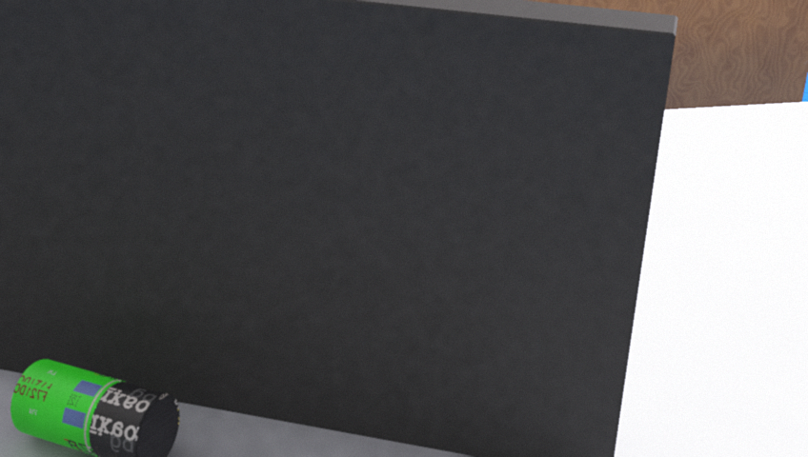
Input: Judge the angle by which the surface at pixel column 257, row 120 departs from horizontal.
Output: 90 degrees.
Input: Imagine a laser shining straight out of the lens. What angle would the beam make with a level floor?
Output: 20 degrees.
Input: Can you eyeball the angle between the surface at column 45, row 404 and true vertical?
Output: 28 degrees.
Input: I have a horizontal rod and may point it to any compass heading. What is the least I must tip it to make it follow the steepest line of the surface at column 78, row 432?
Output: 89 degrees.
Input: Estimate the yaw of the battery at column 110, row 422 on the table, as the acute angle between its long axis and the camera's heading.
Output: 68 degrees.
